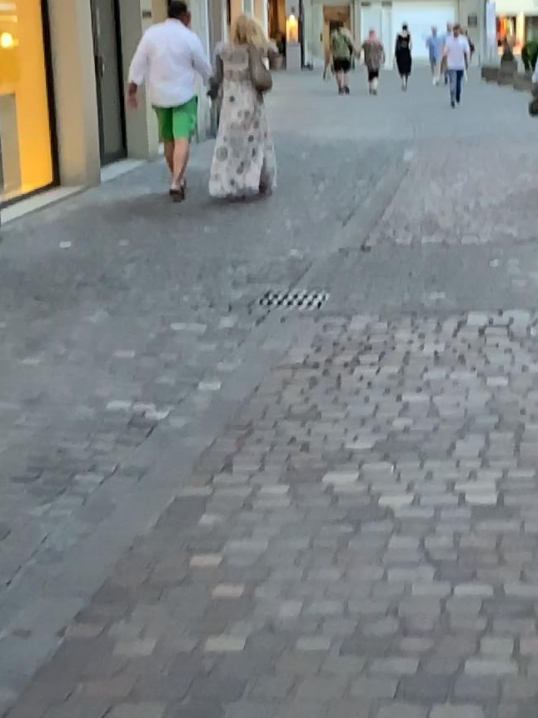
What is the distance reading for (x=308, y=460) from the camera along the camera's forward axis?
423cm

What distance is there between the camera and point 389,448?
4.28 meters

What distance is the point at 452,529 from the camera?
11.8 feet

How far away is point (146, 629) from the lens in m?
3.15

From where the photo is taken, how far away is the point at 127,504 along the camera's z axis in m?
3.99

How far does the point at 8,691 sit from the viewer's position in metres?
2.88

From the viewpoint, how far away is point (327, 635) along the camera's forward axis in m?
3.03
